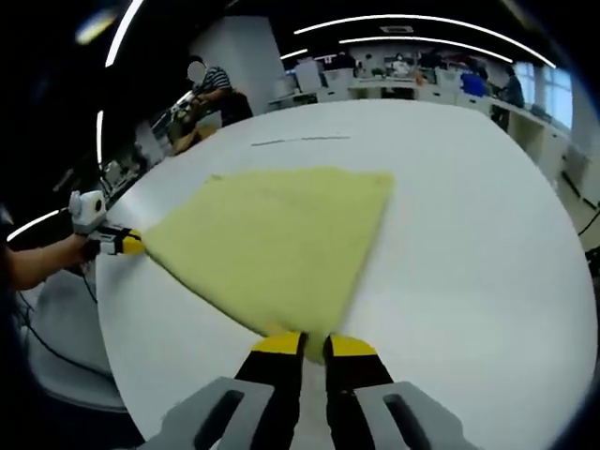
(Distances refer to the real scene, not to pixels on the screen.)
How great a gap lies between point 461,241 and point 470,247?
0.035ft

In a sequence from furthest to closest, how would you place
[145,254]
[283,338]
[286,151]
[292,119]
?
[292,119] > [286,151] > [145,254] > [283,338]

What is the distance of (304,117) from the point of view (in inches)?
24.75

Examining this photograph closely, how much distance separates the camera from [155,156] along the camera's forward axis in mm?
3576

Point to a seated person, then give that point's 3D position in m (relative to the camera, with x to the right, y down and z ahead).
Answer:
(211, 84), at (-0.749, -1.191, 1.019)

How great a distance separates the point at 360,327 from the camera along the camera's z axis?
0.400 feet

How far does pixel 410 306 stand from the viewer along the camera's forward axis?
0.403ft

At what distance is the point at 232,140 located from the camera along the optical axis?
2.238 ft

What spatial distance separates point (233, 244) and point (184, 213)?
0.583ft

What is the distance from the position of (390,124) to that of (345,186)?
1.066ft

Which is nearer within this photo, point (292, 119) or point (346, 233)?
point (346, 233)

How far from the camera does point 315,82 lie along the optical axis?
1.790m

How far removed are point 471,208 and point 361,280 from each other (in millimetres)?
156

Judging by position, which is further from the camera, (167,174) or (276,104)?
(276,104)

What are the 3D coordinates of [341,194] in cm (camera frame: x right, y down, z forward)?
(3.5, -5.1, 21.2)

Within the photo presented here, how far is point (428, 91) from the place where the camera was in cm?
129.7

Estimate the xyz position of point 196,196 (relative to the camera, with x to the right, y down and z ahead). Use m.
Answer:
(-0.219, -0.087, 0.333)

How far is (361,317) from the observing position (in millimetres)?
127

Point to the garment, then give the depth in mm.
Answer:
(267, 230), 198 mm
